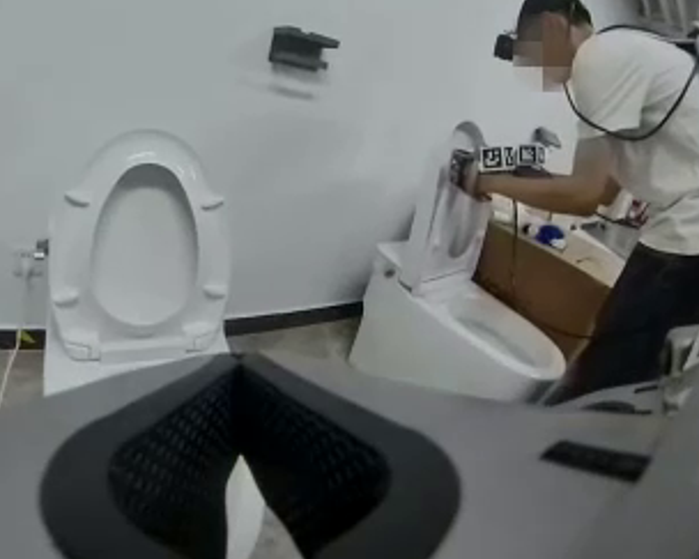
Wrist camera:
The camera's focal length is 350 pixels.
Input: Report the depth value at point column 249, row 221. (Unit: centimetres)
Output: 106.6 cm.
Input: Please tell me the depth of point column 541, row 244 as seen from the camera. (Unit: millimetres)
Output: 1275 mm.
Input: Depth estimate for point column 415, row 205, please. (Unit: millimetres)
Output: 1523 mm.
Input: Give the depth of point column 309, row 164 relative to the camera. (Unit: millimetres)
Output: 1080 mm.
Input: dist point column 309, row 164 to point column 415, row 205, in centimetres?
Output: 60.1 cm.
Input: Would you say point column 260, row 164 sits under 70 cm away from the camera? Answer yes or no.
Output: No.
